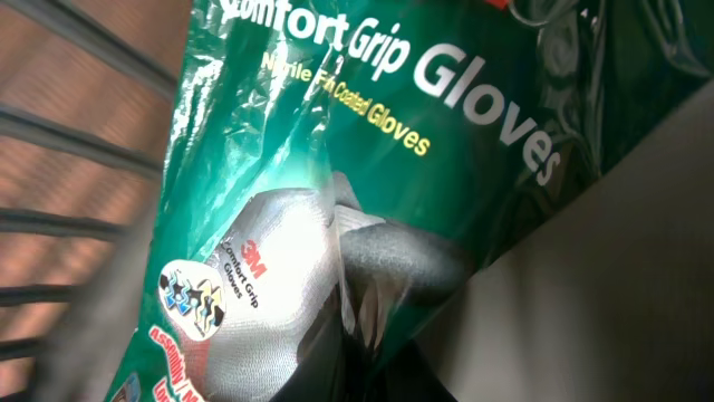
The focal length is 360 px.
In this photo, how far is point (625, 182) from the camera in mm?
162

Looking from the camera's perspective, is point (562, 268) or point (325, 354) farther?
point (562, 268)

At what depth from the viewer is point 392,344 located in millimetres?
71

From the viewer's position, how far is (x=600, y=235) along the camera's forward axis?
0.161 metres

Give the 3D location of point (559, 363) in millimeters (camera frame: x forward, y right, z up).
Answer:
(158, 88, -71)

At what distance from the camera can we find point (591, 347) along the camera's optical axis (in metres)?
0.154

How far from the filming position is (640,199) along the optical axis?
159 mm

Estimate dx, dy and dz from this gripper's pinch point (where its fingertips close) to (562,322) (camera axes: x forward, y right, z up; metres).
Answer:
(0.065, 0.091, -0.020)

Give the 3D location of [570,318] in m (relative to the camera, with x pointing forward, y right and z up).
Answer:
(0.159, 0.093, -0.052)

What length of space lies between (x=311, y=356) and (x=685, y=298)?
0.538 feet

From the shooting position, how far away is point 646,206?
0.158m

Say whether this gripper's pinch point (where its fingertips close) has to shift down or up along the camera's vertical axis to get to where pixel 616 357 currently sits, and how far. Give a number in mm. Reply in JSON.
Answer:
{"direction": "down", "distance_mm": 32}

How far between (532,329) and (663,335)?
4.9cm

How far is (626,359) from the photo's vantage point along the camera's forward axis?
0.490ft

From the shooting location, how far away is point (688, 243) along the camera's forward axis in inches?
5.94

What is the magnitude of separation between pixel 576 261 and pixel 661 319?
3.8 cm

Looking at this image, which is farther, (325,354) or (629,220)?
(629,220)

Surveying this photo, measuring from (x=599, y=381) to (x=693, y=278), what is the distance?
0.188 feet

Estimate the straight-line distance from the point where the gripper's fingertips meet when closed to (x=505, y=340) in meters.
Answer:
0.105

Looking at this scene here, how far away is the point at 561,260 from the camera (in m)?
0.164

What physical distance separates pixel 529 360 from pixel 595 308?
0.037 metres

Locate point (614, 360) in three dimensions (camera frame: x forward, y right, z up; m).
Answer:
(0.151, 0.107, -0.066)

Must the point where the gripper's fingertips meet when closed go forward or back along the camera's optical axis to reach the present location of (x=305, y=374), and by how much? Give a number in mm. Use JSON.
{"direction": "back", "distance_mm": 33}

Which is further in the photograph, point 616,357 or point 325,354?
point 616,357

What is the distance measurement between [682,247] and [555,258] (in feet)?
0.161
